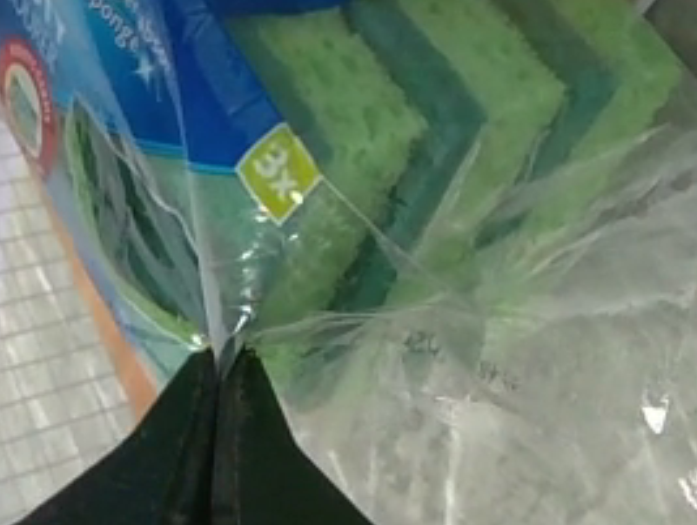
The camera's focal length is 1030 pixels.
| point column 220, row 113-to-point column 92, row 361 depth gap | 31.6 cm |
| range to point column 502, row 158 | 13.2 cm |
| closer one (point column 583, row 43, point column 479, row 390) | point column 583, row 43 |
